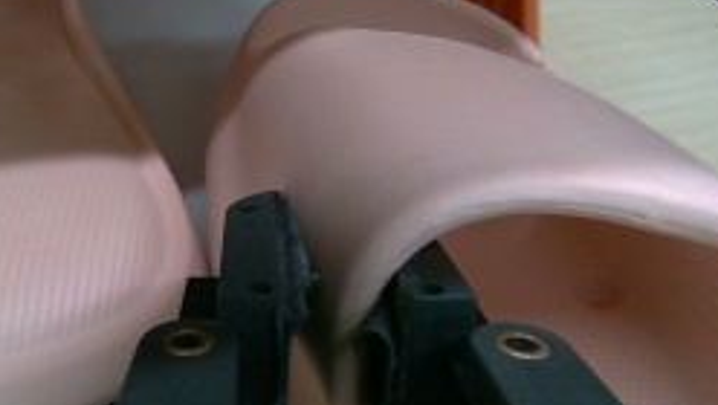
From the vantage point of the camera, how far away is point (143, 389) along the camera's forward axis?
2.31 inches

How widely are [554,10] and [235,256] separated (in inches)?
13.15

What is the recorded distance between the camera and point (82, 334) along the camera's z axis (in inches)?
4.56

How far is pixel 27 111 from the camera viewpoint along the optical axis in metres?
0.145

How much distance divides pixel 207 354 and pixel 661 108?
0.993ft

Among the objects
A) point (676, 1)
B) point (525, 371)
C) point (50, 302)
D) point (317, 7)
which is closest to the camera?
point (525, 371)

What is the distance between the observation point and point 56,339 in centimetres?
11.3

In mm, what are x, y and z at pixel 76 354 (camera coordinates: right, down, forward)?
(-55, 30, 115)

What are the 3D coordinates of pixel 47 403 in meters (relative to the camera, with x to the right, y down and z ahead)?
(-0.060, 0.039, 0.113)

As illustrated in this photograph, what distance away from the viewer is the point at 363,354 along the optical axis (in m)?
0.082

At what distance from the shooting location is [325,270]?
0.291 ft

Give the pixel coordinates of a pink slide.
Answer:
(519, 175)

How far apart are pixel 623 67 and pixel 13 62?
290mm

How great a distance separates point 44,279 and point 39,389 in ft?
0.070

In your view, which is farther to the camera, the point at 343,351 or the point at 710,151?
the point at 710,151

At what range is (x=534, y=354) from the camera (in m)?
0.071

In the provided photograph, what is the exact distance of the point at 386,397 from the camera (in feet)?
0.256

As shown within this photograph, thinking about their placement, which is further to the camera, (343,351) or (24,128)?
(24,128)
